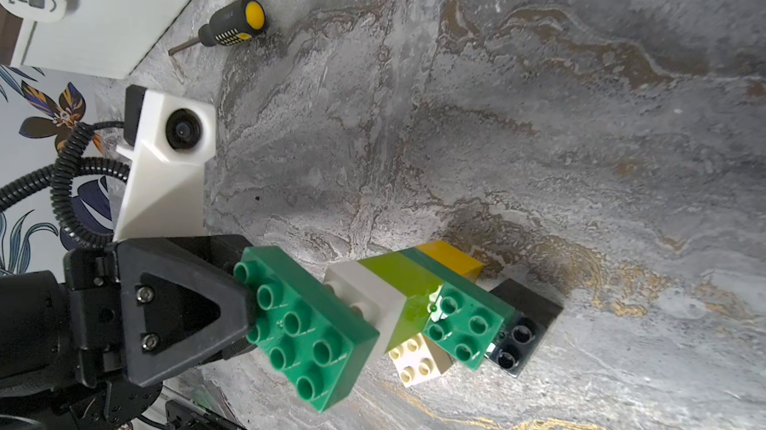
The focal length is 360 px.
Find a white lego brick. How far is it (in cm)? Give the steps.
Location: (354, 283)
Edges: (348, 260), (390, 337)
Size in the image = sqrt((390 - 348)^2 + (337 - 260)^2) = 88 px
Actual size: about 3.7 cm
Distance = focal length * actual size / size in the image = 360 * 3.7 / 88 = 15.1 cm
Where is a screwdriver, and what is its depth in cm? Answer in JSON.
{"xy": [238, 22], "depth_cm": 30.7}
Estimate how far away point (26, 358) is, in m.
0.19
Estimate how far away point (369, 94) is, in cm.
26.5
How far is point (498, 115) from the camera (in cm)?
21.0
